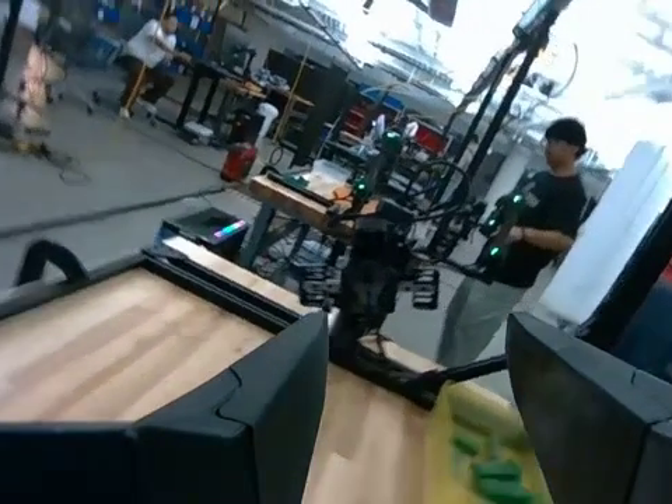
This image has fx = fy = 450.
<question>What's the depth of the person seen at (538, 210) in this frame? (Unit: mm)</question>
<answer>2131 mm</answer>
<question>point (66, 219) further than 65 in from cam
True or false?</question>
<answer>true</answer>
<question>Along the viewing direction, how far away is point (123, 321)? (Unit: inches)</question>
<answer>25.5 in</answer>
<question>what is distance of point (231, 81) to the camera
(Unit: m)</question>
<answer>5.111 m</answer>
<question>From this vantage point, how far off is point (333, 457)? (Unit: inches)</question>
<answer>22.1 in</answer>
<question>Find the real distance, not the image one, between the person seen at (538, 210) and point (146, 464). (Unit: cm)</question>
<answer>233.2 cm</answer>
